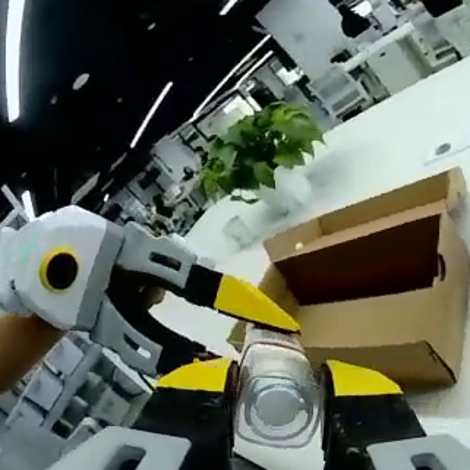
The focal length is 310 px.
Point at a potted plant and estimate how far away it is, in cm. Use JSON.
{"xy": [271, 141], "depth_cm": 79.3}
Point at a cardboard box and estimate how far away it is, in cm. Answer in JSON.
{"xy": [369, 275], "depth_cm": 40.1}
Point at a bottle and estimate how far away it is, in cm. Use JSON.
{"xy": [278, 412], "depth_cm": 8.6}
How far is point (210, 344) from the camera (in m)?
0.624
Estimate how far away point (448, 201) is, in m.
0.292
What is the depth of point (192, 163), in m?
5.482
